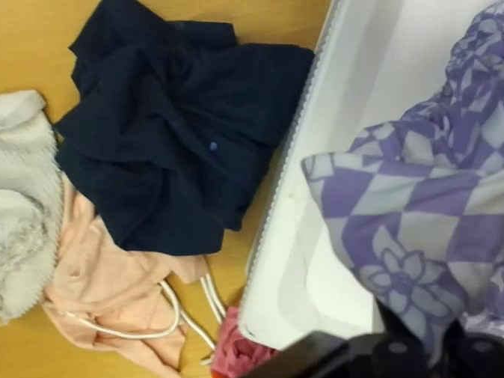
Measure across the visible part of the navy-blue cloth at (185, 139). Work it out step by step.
True size ≈ 17.7 cm
Endpoints: (77, 104), (267, 166)
Size in pixels = √((267 - 77)² + (166 - 104)²) = 200 px
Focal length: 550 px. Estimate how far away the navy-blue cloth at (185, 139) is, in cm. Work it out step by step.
Distance from the camera = focal length · true size / size in pixels = 550 · 17.7 / 200 = 48.7 cm
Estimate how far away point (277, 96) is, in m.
0.516
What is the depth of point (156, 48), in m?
0.512
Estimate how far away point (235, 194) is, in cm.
51.4
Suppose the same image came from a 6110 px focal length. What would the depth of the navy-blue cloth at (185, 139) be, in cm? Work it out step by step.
Distance from the camera = focal length · true size / size in pixels = 6110 · 17.7 / 200 = 540.7 cm
